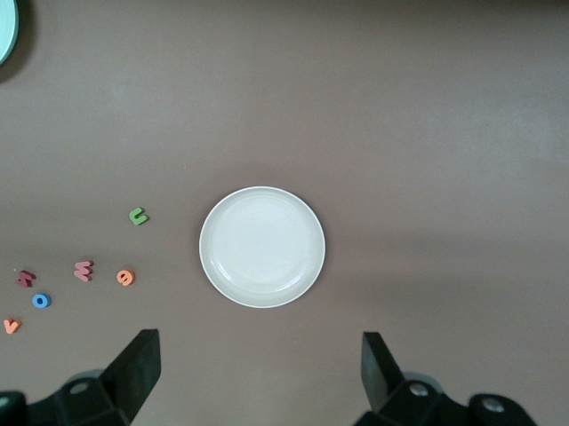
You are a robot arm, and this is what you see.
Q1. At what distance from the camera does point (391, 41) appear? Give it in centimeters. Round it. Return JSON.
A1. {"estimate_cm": 51}

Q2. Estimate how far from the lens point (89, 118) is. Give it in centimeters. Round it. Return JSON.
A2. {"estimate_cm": 53}

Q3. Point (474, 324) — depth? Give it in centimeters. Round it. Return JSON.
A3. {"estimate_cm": 58}

